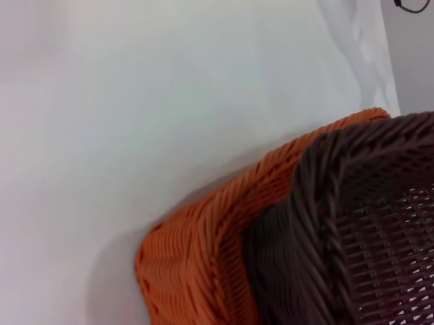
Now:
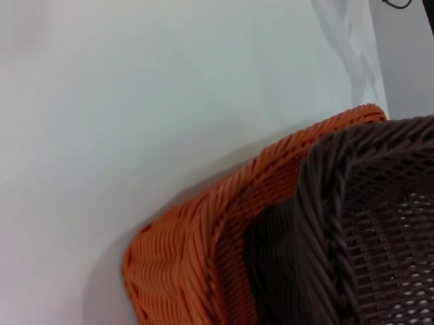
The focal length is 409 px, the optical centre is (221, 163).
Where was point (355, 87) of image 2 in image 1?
[365, 91]
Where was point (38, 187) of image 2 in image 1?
[58, 188]
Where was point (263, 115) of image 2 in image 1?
[271, 120]
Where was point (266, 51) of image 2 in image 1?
[274, 58]
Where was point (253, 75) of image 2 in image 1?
[262, 81]
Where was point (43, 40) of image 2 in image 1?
[63, 53]
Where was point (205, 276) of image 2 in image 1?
[208, 273]
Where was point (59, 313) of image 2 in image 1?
[75, 305]
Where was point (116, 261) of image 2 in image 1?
[128, 258]
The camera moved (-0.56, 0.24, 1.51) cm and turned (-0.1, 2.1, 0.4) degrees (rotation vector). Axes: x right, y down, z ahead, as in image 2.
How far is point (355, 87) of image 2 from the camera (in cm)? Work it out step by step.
Match in image 1: (365, 91)
Lens distortion: small
With the camera's turn undone = (365, 91) rotated by (0.1, -2.1, -0.4) degrees = (348, 90)
Shift in x = 348 - 355 = -7 px, too small to triangulate
Depth ≈ 56.3 cm
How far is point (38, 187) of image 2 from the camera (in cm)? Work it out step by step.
Match in image 1: (58, 188)
Lens distortion: small
With the camera's turn undone = (58, 188) rotated by (0.1, -2.1, -0.4) degrees = (41, 189)
Shift in x = 41 - 38 = 3 px, too small to triangulate
Depth ≈ 22.6 cm
